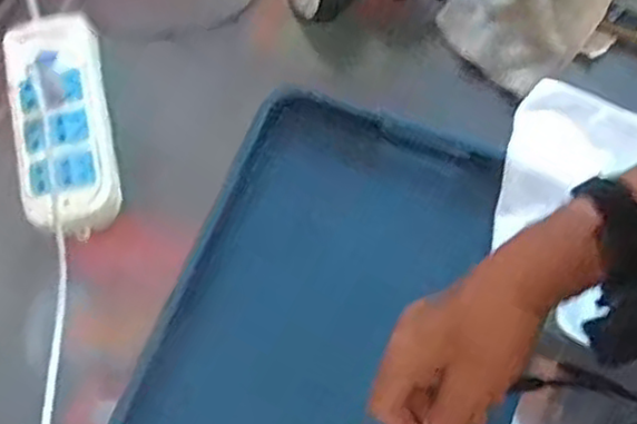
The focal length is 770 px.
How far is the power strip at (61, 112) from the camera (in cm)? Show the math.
Edge pixels: (47, 15), (79, 238)
True size: about 19.6 cm
Size in the image = sqrt((79 - 47)^2 + (238 - 15)^2) = 225 px
Depth = focal length * true size / size in the image = 770 * 19.6 / 225 = 67.1 cm
